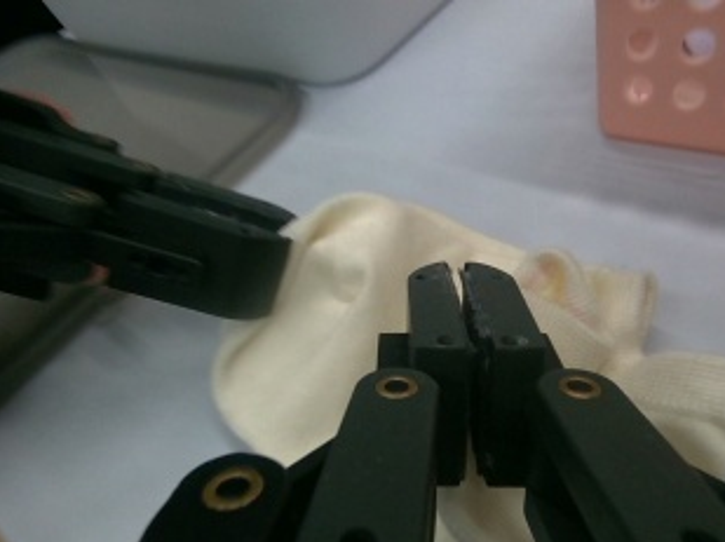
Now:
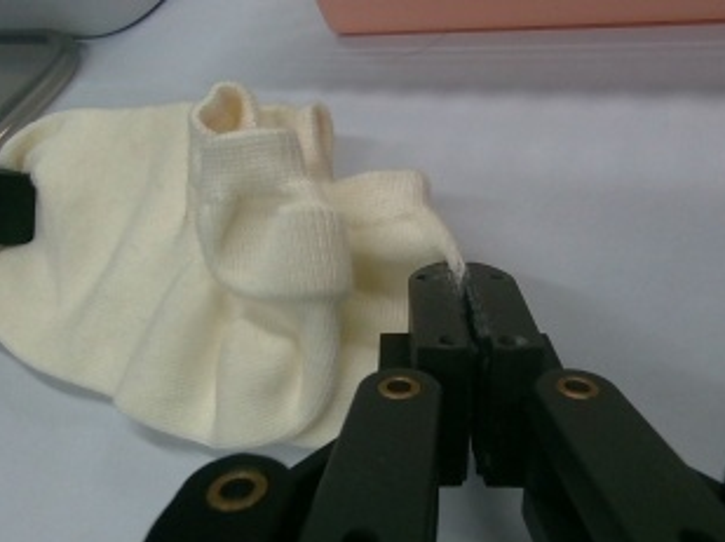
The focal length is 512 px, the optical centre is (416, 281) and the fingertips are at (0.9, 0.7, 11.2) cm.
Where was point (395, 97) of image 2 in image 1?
[696, 229]
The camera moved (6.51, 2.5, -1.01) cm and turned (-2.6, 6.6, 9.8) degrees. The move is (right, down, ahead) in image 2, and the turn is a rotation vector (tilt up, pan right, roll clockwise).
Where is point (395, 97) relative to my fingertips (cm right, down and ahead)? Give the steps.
In image 1: (696, 229)
Lens distortion: small
Corrected for the turn = (696, 229) rotated by (2.6, -6.6, -9.8) degrees = (612, 169)
Disparity in x = 612 - 395 = 217 px
Pixels from centre = 612 - 416 = 196 px
Depth = (focal length · move right - pixels from centre · move ahead) / disparity = (512 · 6.51 - 196 · (-1.01)) / 217 = (3333.12 - (-197.96)) / 217 = 3531.08 / 217 = 16.3 cm
Right of the camera = (x - centre x) · depth / focal length = (395 - 416) · 16.3 / 512 = -0.7 cm
Down from the camera = (y - centre y) · depth / focal length = (97 - 281) · 16.3 / 512 = -5.9 cm
From the fingertips = (right, down, depth) - fingertips = (-0.7, -5.9, 16.3) - (0.9, 0.7, 11.2) = (-1.6, -6.6, 5.1) cm
Would the fingertips close on that exact spot? no
